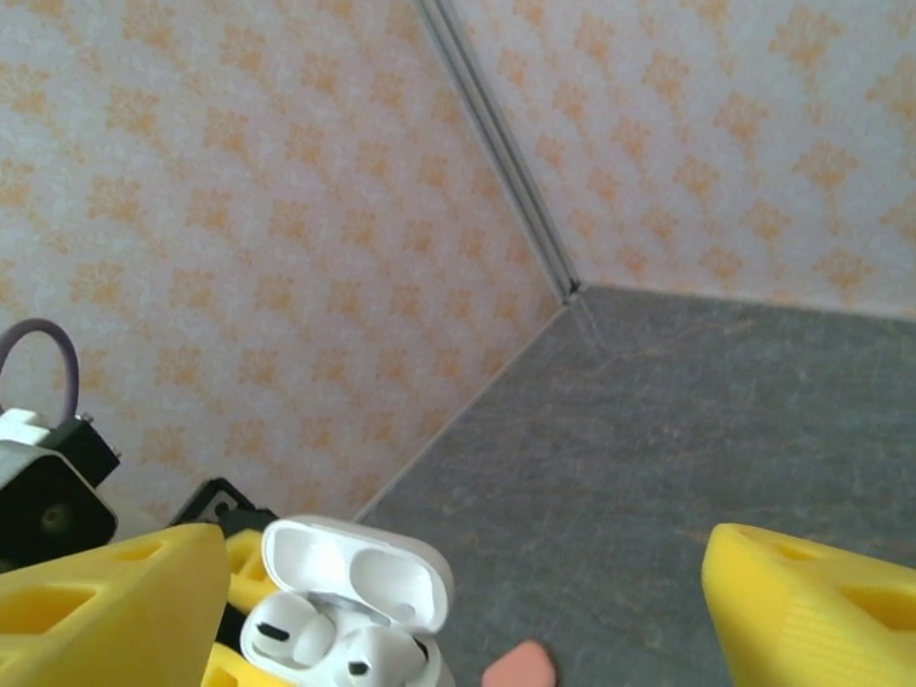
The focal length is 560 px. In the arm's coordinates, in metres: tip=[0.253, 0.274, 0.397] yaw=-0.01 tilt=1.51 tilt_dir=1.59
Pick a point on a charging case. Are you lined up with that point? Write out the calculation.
Charging case: pixel (369, 578)
Where the gripper would land, going straight down: below the image
Offset right in the image ≈ -0.047 m
Offset up in the image ≈ 0.034 m
Image right, in the arm's axes = (cos(yaw), sin(yaw)) = (cos(-0.01), sin(-0.01)) = (1.000, -0.010)
Image up, in the arm's axes = (-sin(yaw), cos(yaw)) = (0.010, 1.000)
Move = offset right · image right + offset up · image up = -0.047 · (1.000, -0.010) + 0.034 · (0.010, 1.000) = (-0.047, 0.034) m
Target = tip + move = (0.253, 0.274) + (-0.047, 0.034) = (0.206, 0.308) m
Length of the move = √((-0.047)² + 0.034²) = 0.058 m
Lined up (within 0.02 m)? 0.058 ≥ 0.02, so no
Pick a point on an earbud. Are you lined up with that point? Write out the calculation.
Earbud: pixel (296, 633)
Where the gripper would land, going straight down: below the image
Offset right in the image ≈ -0.070 m
Offset up in the image ≈ 0.026 m
Image right, in the arm's axes = (cos(yaw), sin(yaw)) = (cos(-0.01), sin(-0.01)) = (1.000, -0.010)
Image up, in the arm's axes = (-sin(yaw), cos(yaw)) = (0.010, 1.000)
Move = offset right · image right + offset up · image up = -0.070 · (1.000, -0.010) + 0.026 · (0.010, 1.000) = (-0.070, 0.027) m
Target = tip + move = (0.253, 0.274) + (-0.070, 0.027) = (0.183, 0.301) m
Length of the move = √((-0.070)² + 0.027²) = 0.075 m
Lined up (within 0.02 m)? 0.075 ≥ 0.02, so no
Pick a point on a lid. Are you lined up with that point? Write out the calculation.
Lid: pixel (319, 557)
Where the gripper would land, going straight down: below the image
Offset right in the image ≈ -0.059 m
Offset up in the image ≈ 0.039 m
Image right, in the arm's axes = (cos(yaw), sin(yaw)) = (cos(-0.01), sin(-0.01)) = (1.000, -0.010)
Image up, in the arm's axes = (-sin(yaw), cos(yaw)) = (0.010, 1.000)
Move = offset right · image right + offset up · image up = -0.059 · (1.000, -0.010) + 0.039 · (0.010, 1.000) = (-0.059, 0.040) m
Target = tip + move = (0.253, 0.274) + (-0.059, 0.040) = (0.194, 0.314) m
Length of the move = √((-0.059)² + 0.040²) = 0.071 m
Lined up (within 0.02 m)? 0.071 ≥ 0.02, so no
